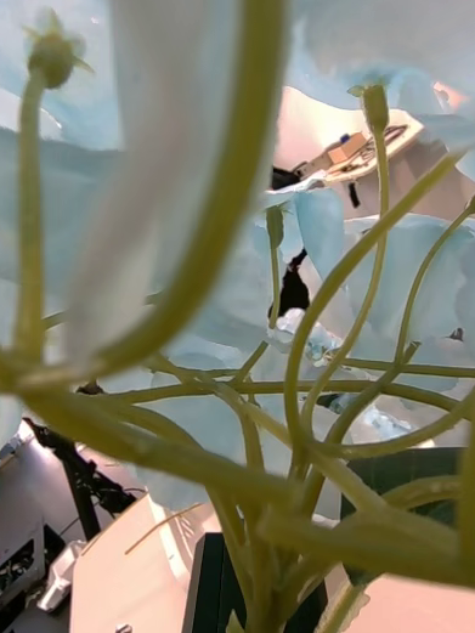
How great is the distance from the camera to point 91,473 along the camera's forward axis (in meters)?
1.084

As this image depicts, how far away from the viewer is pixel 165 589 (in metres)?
0.681

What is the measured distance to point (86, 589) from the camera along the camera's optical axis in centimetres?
78.8

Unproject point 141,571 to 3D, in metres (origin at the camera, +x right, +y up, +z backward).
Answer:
(-0.149, -0.396, -0.745)

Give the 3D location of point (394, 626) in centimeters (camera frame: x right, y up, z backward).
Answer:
(15.0, -29.7, -45.4)

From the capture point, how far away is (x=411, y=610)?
0.455 meters

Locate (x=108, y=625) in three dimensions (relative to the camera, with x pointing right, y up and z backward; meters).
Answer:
(-0.185, -0.443, -0.689)

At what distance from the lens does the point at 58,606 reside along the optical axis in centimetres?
185.0

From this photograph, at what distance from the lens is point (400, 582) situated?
19.06 inches

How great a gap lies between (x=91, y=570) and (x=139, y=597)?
16.7cm

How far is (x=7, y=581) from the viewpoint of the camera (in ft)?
7.272

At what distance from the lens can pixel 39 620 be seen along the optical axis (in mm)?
1846

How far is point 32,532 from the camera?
2464 millimetres
